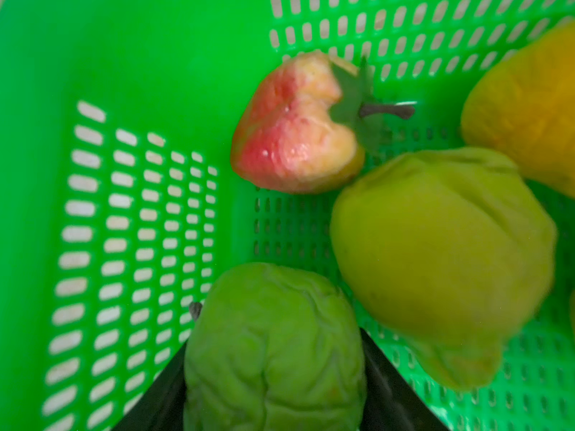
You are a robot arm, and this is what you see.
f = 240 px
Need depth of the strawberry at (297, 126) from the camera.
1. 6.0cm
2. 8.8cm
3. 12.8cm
2

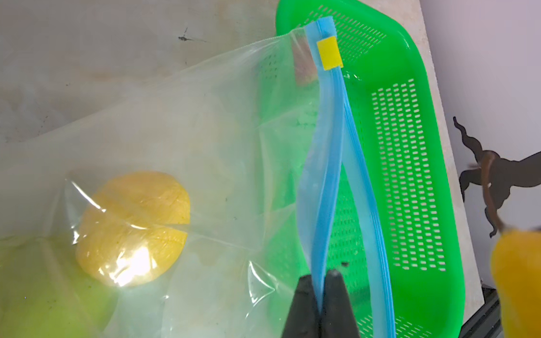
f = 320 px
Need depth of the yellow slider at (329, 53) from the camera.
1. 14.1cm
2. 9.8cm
1

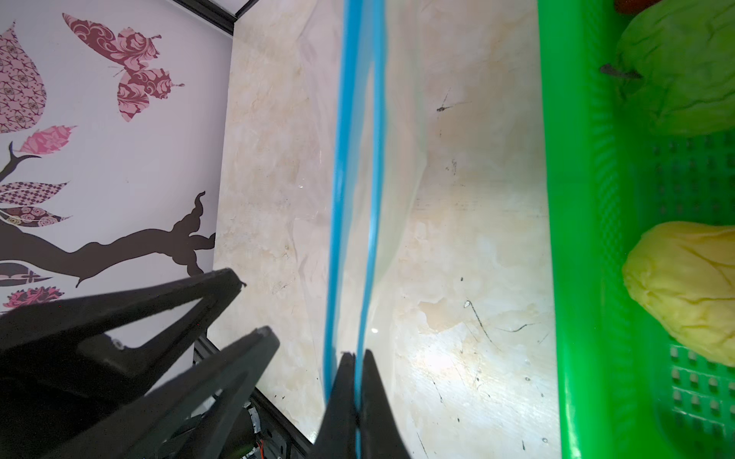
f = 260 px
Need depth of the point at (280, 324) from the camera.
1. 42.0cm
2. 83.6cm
1

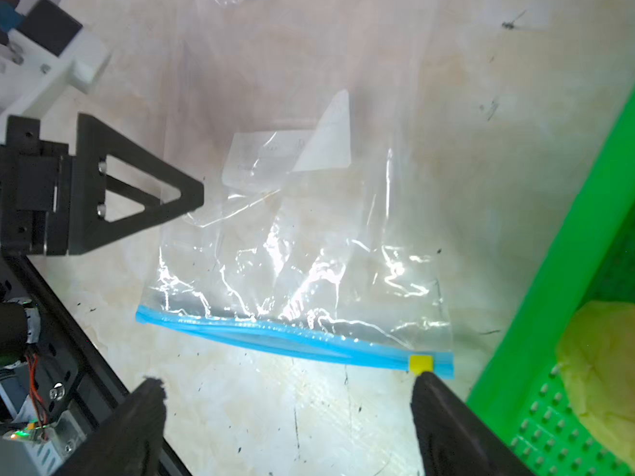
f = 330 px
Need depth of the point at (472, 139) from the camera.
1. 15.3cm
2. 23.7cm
2

